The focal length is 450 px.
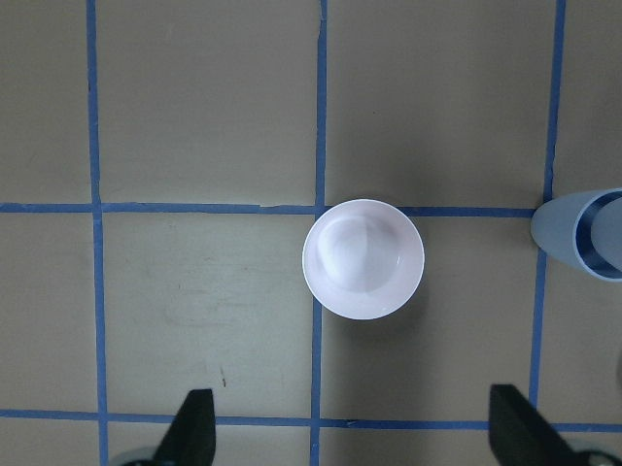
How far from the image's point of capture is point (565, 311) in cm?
48.8

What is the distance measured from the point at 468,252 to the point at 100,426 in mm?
458

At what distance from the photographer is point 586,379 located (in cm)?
49.5

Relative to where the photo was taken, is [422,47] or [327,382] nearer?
[422,47]

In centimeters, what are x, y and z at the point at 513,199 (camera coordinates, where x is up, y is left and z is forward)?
(3.5, -21.1, 47.7)

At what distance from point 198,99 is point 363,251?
0.783 feet

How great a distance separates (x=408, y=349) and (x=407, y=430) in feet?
0.311

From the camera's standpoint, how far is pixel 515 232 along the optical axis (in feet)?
1.577

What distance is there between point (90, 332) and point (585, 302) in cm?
54.6

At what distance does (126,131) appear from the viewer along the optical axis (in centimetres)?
47.9

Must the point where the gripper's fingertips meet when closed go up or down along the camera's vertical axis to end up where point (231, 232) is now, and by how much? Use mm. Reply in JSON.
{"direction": "up", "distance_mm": 58}

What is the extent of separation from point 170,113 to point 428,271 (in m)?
0.323

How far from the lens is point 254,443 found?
0.511m

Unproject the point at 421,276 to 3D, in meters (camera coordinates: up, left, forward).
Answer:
(-0.043, -0.104, 0.441)

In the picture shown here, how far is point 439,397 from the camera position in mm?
501

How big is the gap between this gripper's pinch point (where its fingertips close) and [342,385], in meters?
0.360

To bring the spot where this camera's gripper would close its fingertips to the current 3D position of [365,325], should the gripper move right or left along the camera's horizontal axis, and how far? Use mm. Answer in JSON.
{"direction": "right", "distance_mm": 44}

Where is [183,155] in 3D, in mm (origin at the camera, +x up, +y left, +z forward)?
(82, 141, 480)

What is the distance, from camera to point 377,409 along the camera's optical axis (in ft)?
1.651

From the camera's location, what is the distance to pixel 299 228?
485 millimetres

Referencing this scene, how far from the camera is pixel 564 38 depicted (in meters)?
0.459

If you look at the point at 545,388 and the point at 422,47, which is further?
the point at 545,388

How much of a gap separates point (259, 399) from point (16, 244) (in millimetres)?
319

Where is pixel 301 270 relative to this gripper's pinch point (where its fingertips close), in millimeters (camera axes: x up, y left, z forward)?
(17, 27, 329)
